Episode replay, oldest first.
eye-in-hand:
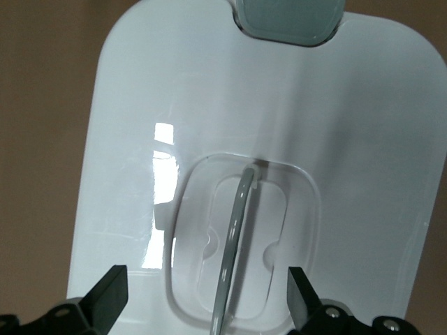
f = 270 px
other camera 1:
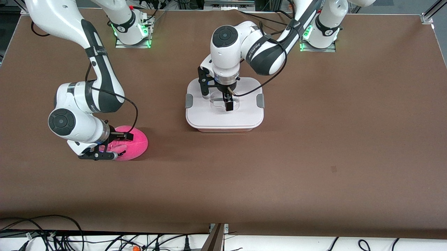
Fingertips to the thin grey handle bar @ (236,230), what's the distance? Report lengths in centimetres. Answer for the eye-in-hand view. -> 4.2
